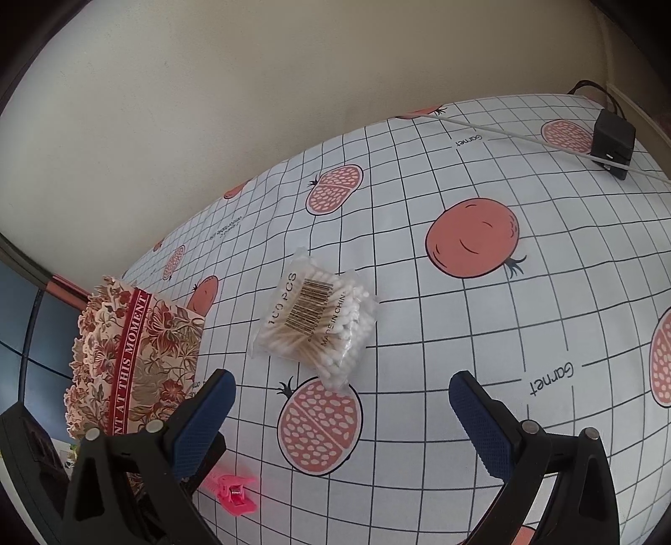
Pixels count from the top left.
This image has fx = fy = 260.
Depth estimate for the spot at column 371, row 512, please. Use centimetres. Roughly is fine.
It's roughly 11 cm from the lens.
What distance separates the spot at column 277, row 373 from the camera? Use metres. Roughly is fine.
About 0.18 m from the camera.
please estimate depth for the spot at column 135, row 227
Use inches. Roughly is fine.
The camera is 21 in from the spot at column 135, row 227.
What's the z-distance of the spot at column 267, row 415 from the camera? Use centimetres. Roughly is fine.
Somewhere near 17 cm.
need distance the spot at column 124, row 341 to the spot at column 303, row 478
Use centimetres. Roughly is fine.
About 19 cm, straight-line.
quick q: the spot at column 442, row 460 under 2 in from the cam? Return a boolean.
False
